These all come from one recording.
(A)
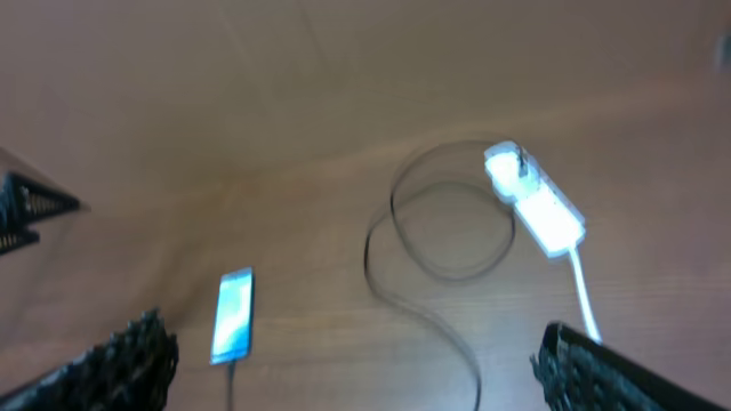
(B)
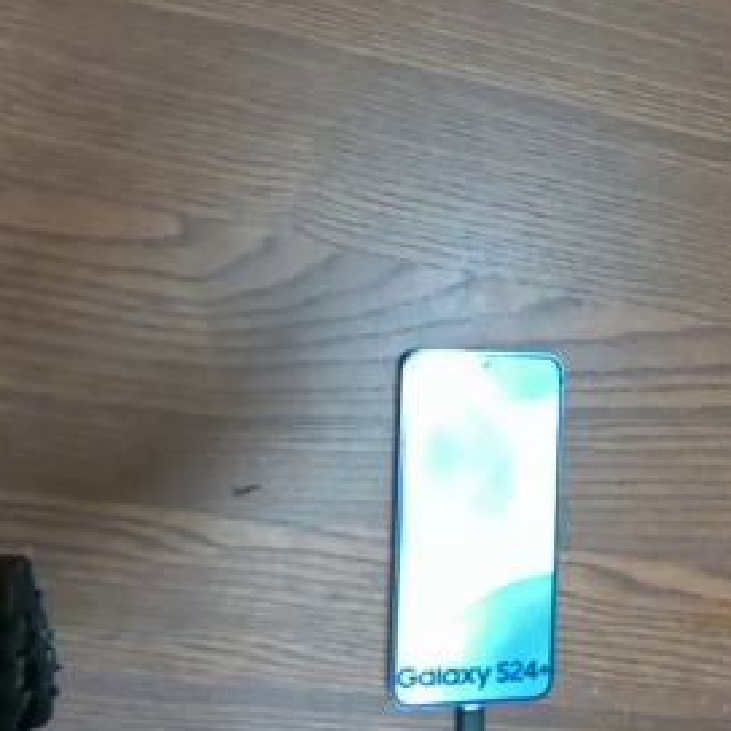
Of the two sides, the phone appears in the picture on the right.
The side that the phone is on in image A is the left.
